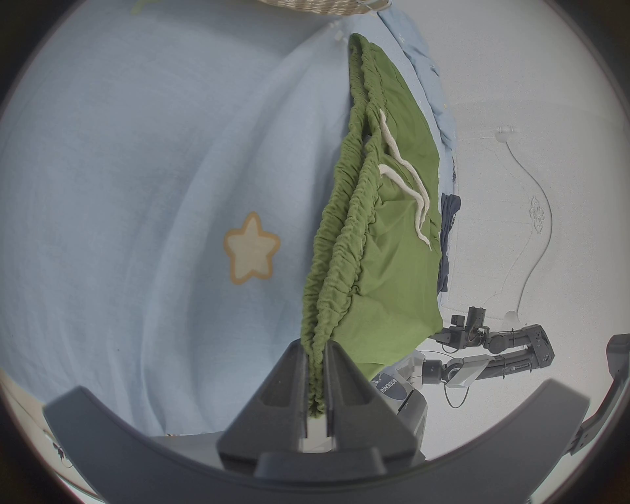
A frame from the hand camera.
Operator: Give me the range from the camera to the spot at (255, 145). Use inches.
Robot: Approximately 3.2 inches.
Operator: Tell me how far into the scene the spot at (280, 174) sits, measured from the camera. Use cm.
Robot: About 9.6 centimeters from the camera.
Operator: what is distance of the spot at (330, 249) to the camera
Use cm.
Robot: Around 9.9 centimeters.
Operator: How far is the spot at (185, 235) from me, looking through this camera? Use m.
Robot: Estimated at 0.065 meters.
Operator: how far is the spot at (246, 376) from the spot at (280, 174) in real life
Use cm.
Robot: 13.1 centimeters
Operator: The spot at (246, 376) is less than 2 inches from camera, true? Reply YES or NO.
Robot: NO.
